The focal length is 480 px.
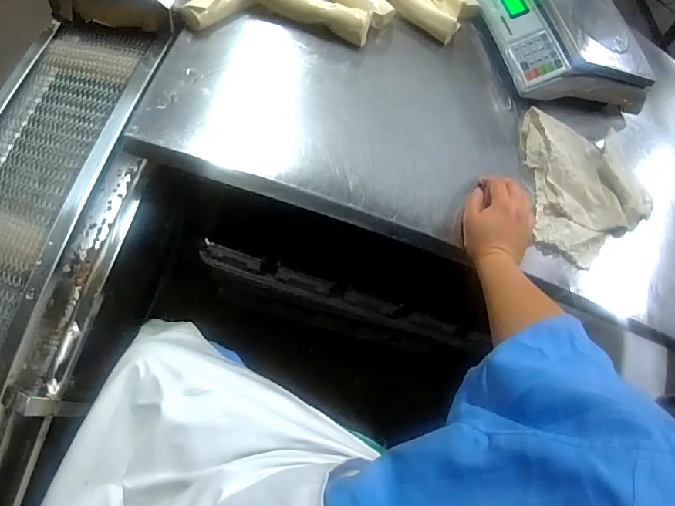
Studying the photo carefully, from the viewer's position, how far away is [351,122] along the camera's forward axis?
611 millimetres

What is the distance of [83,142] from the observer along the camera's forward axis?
51.5cm

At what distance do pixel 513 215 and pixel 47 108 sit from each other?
0.623 metres

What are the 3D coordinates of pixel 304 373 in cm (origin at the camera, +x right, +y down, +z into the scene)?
(-8.4, 33.5, 130.2)

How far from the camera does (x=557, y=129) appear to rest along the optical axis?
667mm

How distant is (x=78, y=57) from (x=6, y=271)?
33.2cm

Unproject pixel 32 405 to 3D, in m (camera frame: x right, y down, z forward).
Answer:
(-0.338, 0.184, 0.441)

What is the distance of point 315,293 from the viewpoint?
0.715 m

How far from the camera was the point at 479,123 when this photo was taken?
2.218 ft

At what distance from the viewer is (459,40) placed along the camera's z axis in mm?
731

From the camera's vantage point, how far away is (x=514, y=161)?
2.181 feet

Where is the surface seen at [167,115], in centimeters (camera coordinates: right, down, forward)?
(-20.8, -17.5, 55.0)

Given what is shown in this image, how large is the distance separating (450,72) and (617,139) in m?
0.315

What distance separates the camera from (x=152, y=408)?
1.792 feet

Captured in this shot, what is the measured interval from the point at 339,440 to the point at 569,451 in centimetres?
35.6

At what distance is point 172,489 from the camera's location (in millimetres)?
493

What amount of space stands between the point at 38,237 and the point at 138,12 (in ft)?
1.127
